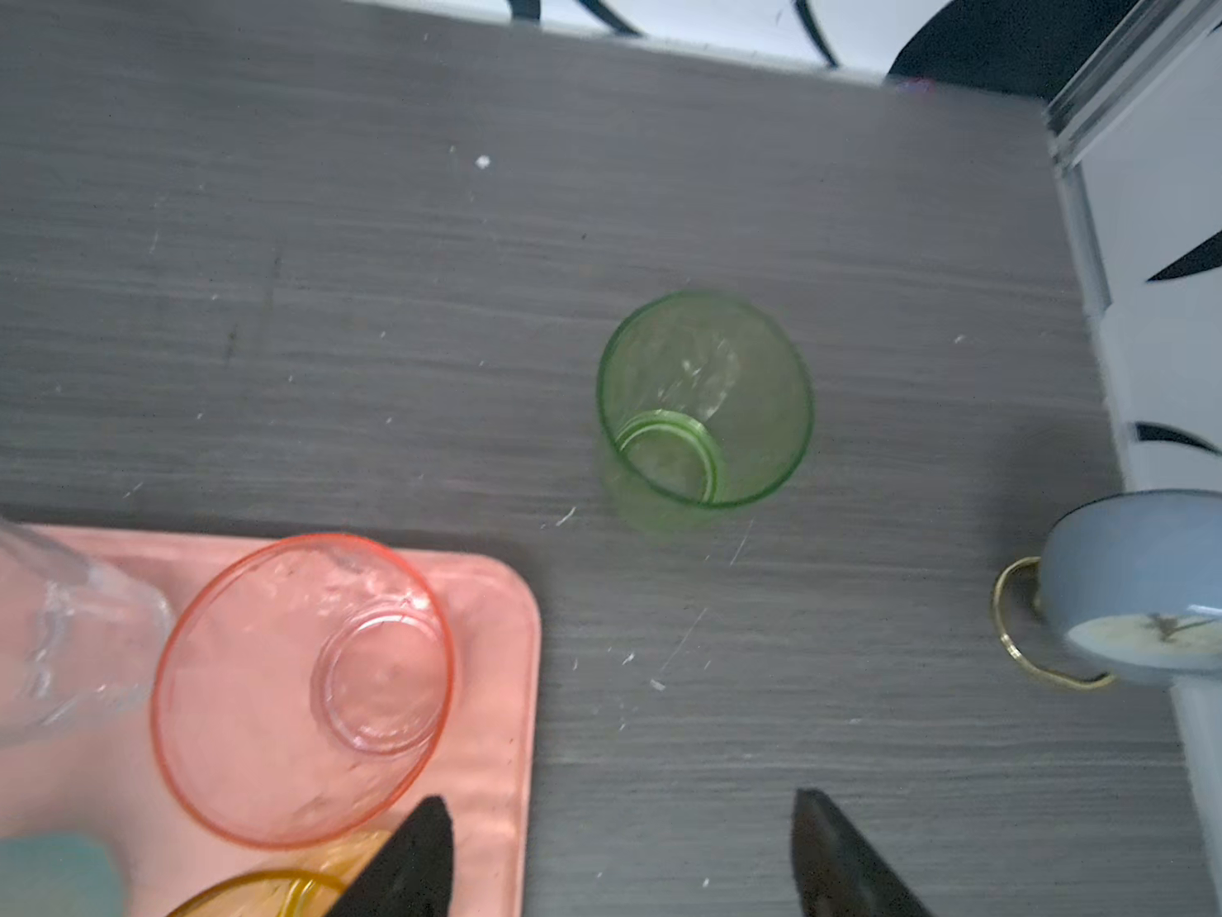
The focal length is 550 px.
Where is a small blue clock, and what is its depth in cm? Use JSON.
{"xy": [1177, 591], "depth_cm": 22.0}
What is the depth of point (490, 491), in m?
0.28
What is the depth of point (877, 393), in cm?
32.5
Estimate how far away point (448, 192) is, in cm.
32.6
